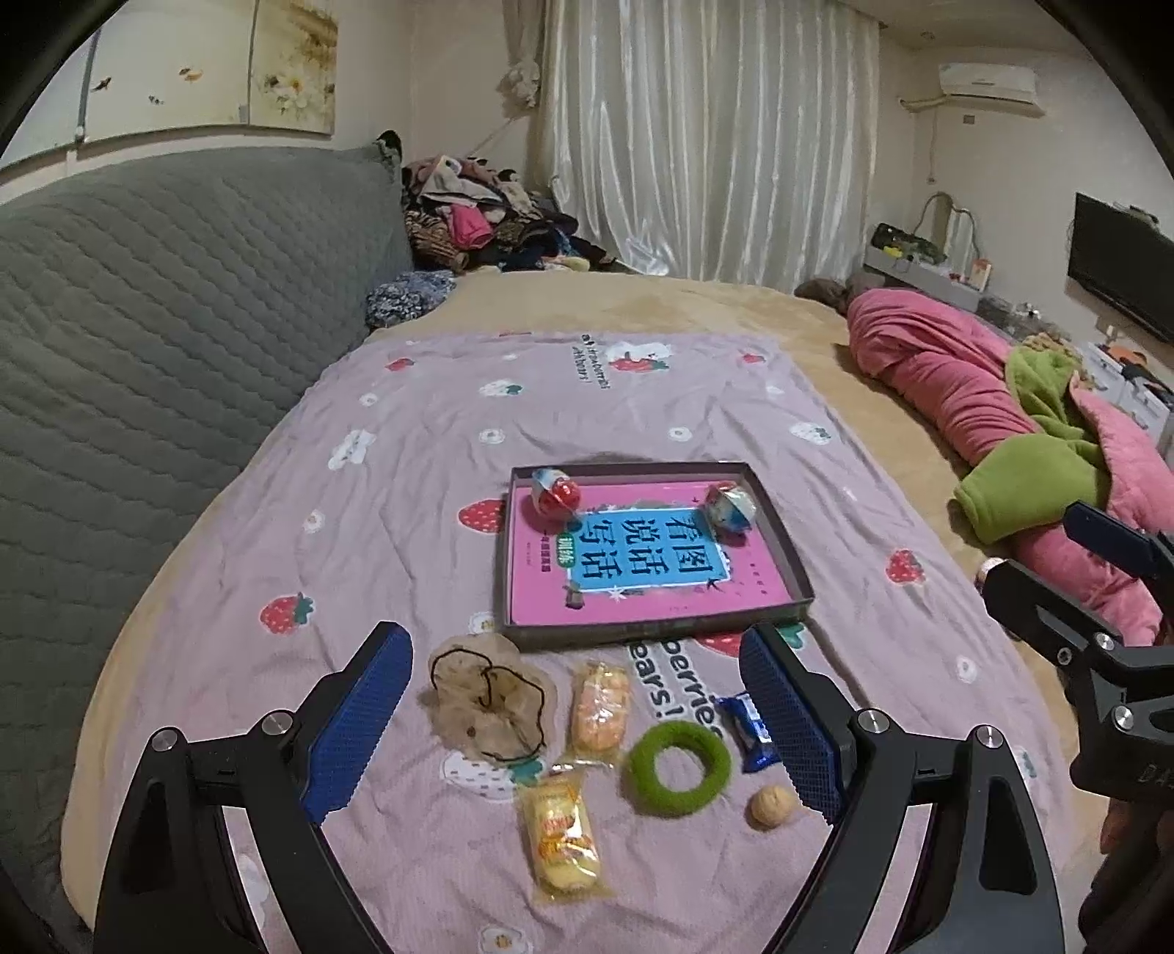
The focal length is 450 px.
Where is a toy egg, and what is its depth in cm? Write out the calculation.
Location: (556, 494)
Edges: (556, 470), (556, 520)
Apparent span = 520 - 470 = 50 px
Physical span ≈ 5.6 cm
Distance from the camera = focal length × physical span / apparent span = 450 × 5.6 / 50 = 50.4 cm
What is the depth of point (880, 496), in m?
0.562
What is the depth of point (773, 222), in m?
2.255
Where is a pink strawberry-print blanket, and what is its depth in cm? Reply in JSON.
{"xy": [368, 511], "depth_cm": 51.4}
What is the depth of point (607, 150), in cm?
191.4
